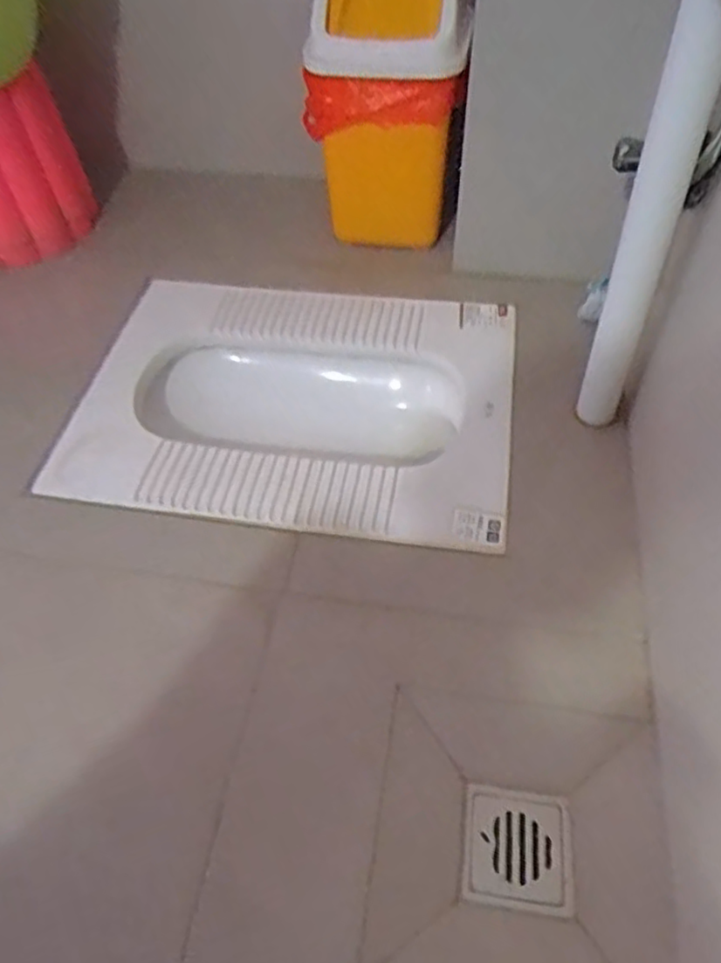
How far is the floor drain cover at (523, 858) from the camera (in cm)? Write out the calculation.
Edge pixels: (518, 791), (518, 909)
Actual size ≈ 10.5 cm
Size in pixels = 909 − 791 = 118 px
Focal length ≈ 680 px
Distance = focal length × actual size ÷ size in pixels = 680 × 10.5 ÷ 118 = 60.5 cm
